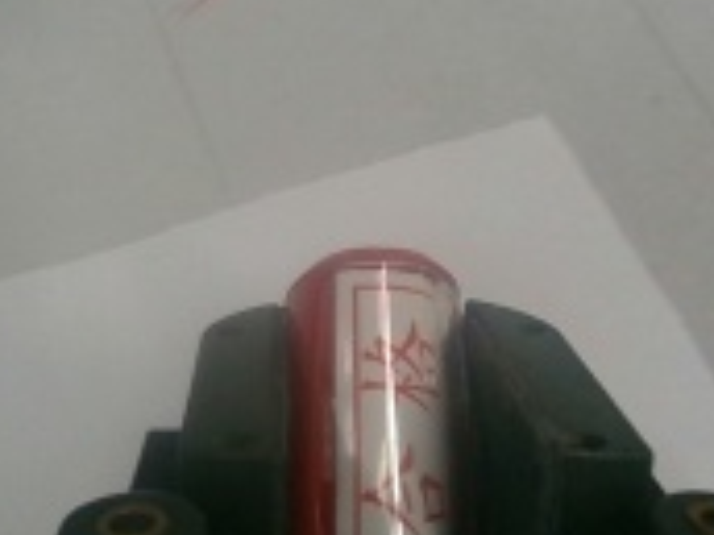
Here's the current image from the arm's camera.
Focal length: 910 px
farther one between point <662, 80> and point <26, 512>: point <662, 80>
measured depth of point <504, 126> (mm): 173
point <417, 118>-point <371, 300> closer to camera: point <371, 300>
viewer distance to point <620, 89> (mm): 179
point <313, 483> camera distance (mm): 90
point <620, 89> / point <371, 300> distance (mm): 101
